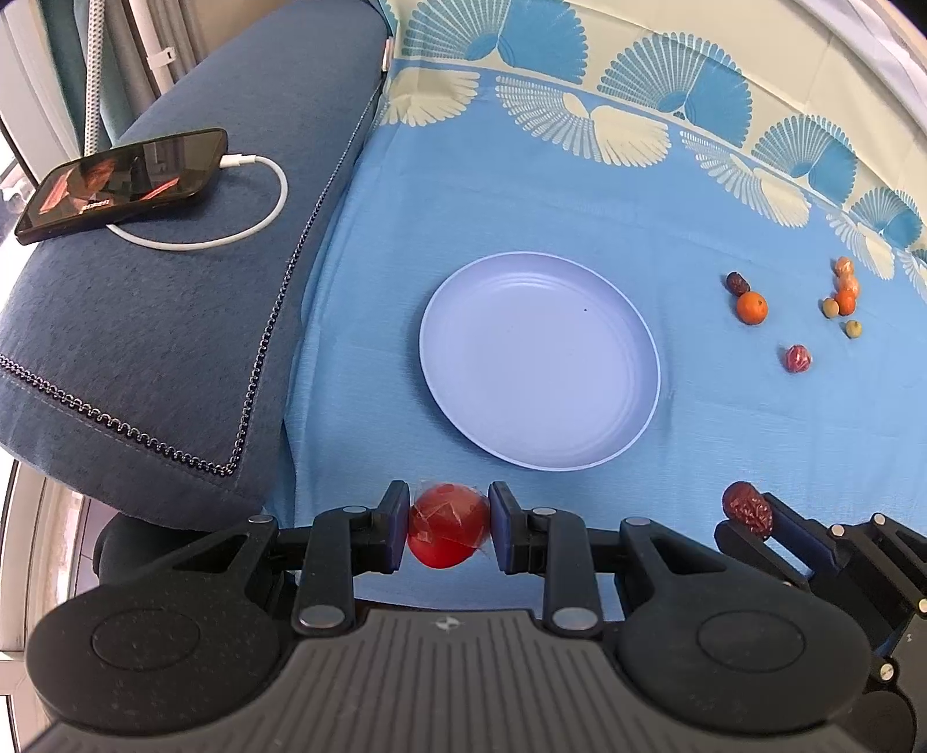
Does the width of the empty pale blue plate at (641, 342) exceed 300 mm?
No.
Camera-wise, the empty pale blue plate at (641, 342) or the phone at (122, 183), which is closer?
The phone sits closer.
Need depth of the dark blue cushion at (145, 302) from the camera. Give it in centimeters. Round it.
19 cm.
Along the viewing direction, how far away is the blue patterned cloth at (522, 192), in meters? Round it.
Roughly 0.46 m from the viewpoint.
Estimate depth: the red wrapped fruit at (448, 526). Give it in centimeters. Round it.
I'd estimate 14 cm.
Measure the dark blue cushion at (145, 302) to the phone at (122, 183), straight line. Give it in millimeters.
It comes to 94 mm.
